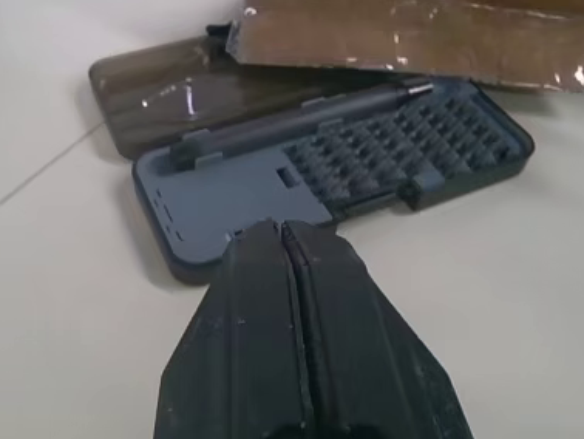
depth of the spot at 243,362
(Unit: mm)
64 millimetres
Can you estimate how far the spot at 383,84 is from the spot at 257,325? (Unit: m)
0.306 metres
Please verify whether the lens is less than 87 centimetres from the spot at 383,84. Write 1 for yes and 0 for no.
1
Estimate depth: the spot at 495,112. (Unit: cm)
34.0 centimetres
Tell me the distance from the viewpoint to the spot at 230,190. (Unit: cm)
29.6 centimetres
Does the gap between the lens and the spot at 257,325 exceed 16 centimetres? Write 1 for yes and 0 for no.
0
